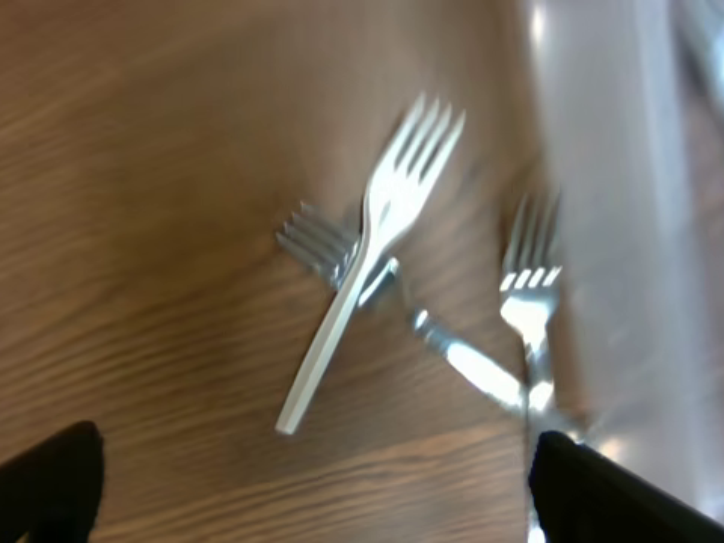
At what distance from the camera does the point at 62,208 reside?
0.733 ft

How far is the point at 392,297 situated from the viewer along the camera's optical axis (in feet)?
0.777

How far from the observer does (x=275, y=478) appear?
9.89 inches

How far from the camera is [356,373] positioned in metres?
0.243

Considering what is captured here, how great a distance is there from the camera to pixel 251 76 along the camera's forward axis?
0.217m

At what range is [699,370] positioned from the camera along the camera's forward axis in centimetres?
25.0

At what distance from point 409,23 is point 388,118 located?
0.135ft

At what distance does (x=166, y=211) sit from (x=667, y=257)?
0.236 m

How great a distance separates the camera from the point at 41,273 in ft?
0.749

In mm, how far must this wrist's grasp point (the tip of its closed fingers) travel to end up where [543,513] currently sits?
44

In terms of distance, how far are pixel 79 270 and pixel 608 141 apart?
0.255 m

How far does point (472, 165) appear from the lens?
0.228 metres

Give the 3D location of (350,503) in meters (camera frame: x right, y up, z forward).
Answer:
(-0.006, -0.121, 0.255)

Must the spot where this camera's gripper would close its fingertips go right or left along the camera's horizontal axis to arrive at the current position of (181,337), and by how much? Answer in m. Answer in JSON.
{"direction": "left", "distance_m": 0.080}

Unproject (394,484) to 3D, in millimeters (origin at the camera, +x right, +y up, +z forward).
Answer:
(16, -110, 254)

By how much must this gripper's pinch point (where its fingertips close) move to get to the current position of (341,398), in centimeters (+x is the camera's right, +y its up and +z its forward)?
(-0.1, -3.0, 15.0)

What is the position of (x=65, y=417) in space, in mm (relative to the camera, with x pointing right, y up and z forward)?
(-155, -76, 241)

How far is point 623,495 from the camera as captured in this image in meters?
0.071

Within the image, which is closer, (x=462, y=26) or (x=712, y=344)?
(x=462, y=26)

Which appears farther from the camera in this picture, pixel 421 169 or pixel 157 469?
pixel 157 469

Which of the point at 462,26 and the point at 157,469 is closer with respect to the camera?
the point at 462,26

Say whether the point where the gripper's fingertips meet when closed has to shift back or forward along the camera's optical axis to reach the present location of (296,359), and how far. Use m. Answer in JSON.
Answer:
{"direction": "forward", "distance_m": 0.146}

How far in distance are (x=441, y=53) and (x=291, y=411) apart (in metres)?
0.182

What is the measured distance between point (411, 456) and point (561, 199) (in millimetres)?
145

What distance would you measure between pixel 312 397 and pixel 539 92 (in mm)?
177
